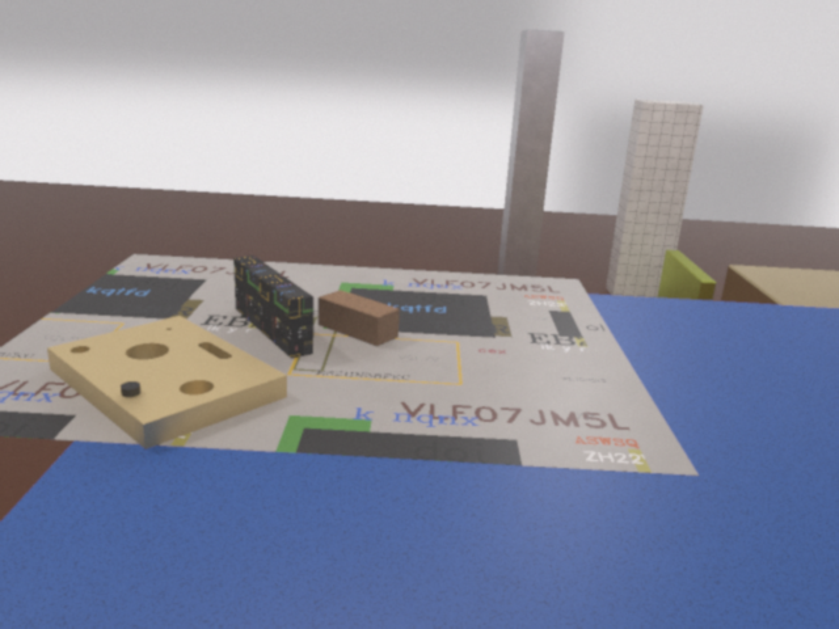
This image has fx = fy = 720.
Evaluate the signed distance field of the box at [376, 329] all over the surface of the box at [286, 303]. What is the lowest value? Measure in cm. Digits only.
3.5

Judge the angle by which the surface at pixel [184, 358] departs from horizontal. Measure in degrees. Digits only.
0

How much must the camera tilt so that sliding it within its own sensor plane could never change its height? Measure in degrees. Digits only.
69

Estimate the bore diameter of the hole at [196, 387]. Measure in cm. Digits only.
2.5

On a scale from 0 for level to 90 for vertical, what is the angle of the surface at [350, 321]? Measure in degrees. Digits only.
90

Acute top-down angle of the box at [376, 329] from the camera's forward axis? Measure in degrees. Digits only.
54

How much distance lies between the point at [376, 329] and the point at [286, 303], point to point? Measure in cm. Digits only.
9.0

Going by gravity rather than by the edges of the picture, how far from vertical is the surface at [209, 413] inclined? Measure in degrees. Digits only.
0

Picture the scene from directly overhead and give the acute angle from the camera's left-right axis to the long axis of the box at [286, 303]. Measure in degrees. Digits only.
56

